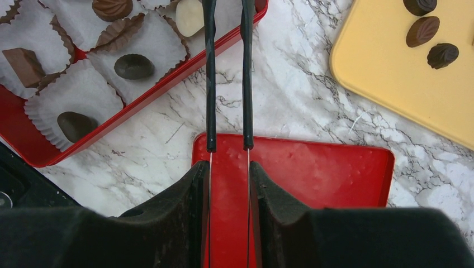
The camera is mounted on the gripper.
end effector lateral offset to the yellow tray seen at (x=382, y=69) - right: 0.175 m
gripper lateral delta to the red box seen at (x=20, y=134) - left: 0.188 m
